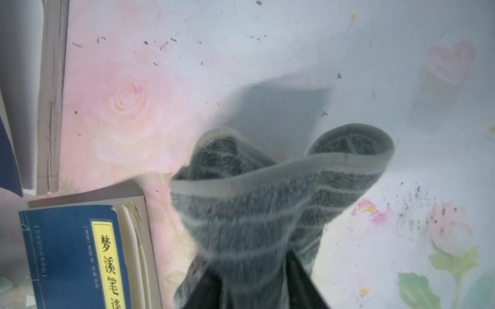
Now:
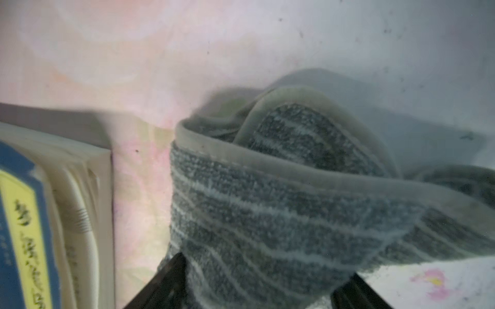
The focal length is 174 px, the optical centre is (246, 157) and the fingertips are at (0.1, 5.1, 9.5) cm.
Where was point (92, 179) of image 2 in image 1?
[136, 212]
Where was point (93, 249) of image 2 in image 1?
[143, 258]
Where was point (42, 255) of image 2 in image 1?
[117, 266]
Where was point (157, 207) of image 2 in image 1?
[174, 222]
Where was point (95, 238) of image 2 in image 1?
[143, 249]
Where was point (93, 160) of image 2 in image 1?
[136, 201]
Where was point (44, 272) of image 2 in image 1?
[119, 280]
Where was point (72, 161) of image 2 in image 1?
[126, 202]
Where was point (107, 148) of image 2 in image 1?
[141, 195]
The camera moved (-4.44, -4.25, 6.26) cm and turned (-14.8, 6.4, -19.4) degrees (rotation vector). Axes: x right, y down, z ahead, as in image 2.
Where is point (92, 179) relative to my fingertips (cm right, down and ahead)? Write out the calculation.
In image 1: (136, 212)
Lens distortion: small, but non-square pixels can throw off triangulation
Estimated depth: about 8.9 cm
Right of the camera = (x - centre x) * depth / focal length = (92 - 246) * 8.9 / 174 = -7.9 cm
Down from the camera = (y - centre y) * depth / focal length = (179 - 157) * 8.9 / 174 = 1.1 cm
From the fingertips = (right, down, depth) - fingertips = (-7.9, 1.1, 8.9) - (0.1, 5.1, 9.5) = (-8.0, -4.0, -0.6) cm
Between the fingers? no
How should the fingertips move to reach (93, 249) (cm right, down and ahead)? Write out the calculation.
In image 1: (143, 258)
Lens distortion: small
Corrected for the turn = (143, 258) rotated by (14.8, -6.4, 19.4) degrees = (104, 170)
Parallax in y = 170 - 249 = -79 px
Pixels from centre = 170 - 157 = 13 px
Depth = (focal length * move down - pixels from centre * move ahead) / parallax = (174 * (-4.25) - 13 * 6.26) / (-79) = (-739.5 - 81.38) / (-79) = -820.88 / (-79) = 10.4 cm
Right of the camera: about -9.3 cm
Down from the camera: about 5.2 cm
From the fingertips = (right, down, depth) - fingertips = (-9.3, 5.2, 10.4) - (0.1, 5.1, 9.5) = (-9.4, 0.1, 0.9) cm
Between the fingers? no
